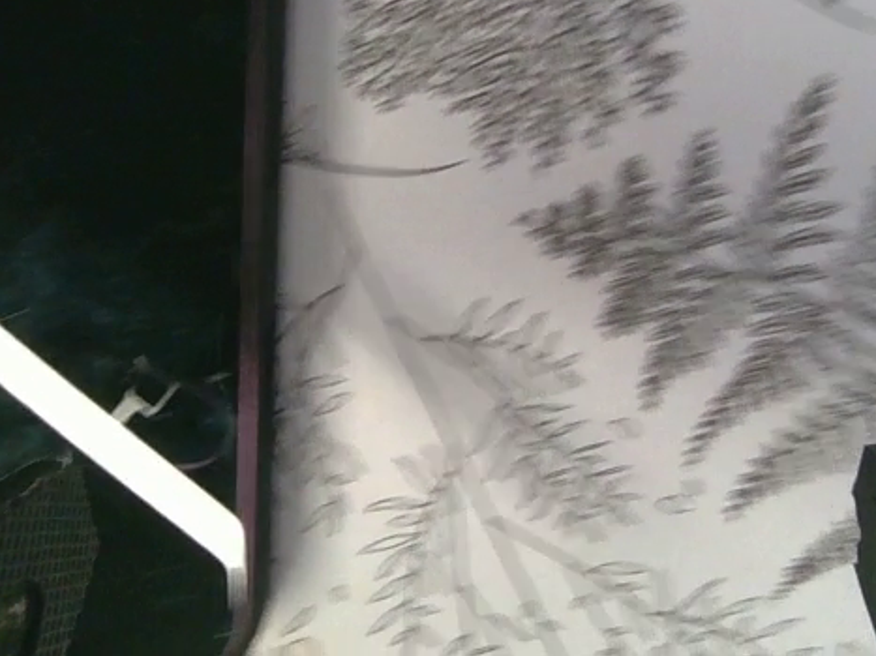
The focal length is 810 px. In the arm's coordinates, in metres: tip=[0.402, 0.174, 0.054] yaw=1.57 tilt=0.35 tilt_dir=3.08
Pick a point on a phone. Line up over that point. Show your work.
Phone: at (19, 152)
Spot straight below the gripper: (475, 389)
Offset right in the picture ≈ -0.073 m
Offset up in the picture ≈ 0.042 m
Picture right, in the arm's axes = (cos(yaw), sin(yaw)) = (cos(1.57), sin(1.57)) = (0.001, 1.000)
Picture up, in the arm's axes = (-sin(yaw), cos(yaw)) = (-1.000, 0.001)
Move = offset right × picture right + offset up × picture up = -0.073 × (0.001, 1.000) + 0.042 × (-1.000, 0.001) = (-0.042, -0.073) m
Target = tip + move = (0.402, 0.174) + (-0.042, -0.073) = (0.360, 0.101) m
Distance to move = √((-0.042)² + (-0.073)²) = 0.084 m
Lined up to begin with (within 0.02 m)? 0.084 ≥ 0.02, so no
